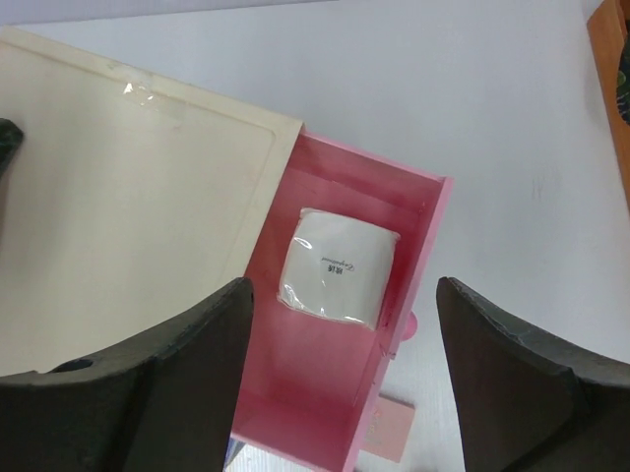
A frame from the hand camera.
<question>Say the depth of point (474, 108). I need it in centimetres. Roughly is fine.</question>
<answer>Around 44 cm</answer>
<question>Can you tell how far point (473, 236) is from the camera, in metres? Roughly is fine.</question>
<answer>Around 0.42 m</answer>
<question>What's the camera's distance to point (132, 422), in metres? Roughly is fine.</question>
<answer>Around 0.07 m</answer>
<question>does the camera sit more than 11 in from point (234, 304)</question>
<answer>No</answer>
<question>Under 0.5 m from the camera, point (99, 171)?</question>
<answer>Yes</answer>
